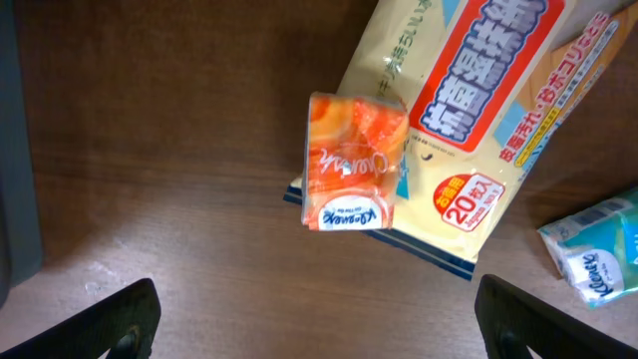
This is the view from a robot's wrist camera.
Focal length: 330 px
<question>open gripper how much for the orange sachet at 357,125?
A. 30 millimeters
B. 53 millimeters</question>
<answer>B.</answer>
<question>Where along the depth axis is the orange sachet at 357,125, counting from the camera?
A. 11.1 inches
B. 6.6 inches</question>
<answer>B.</answer>
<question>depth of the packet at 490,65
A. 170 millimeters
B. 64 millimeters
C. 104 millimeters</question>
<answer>A.</answer>
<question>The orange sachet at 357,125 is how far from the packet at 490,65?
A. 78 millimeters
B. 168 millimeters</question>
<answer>A.</answer>
